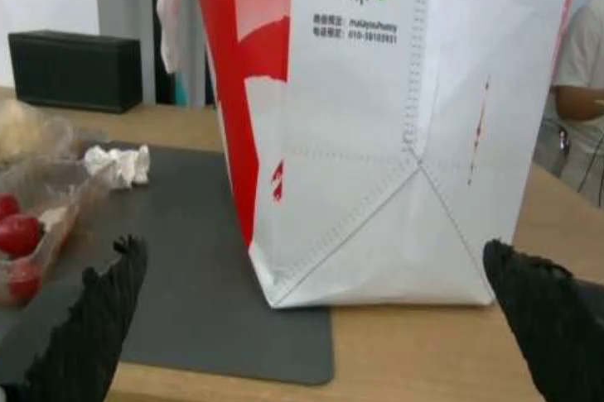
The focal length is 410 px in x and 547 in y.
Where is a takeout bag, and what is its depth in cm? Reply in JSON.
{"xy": [381, 119], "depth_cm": 28.3}
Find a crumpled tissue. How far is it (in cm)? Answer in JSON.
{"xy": [118, 164], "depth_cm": 45.9}
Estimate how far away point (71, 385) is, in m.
0.08
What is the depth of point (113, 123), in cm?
69.8
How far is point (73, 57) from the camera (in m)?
0.73
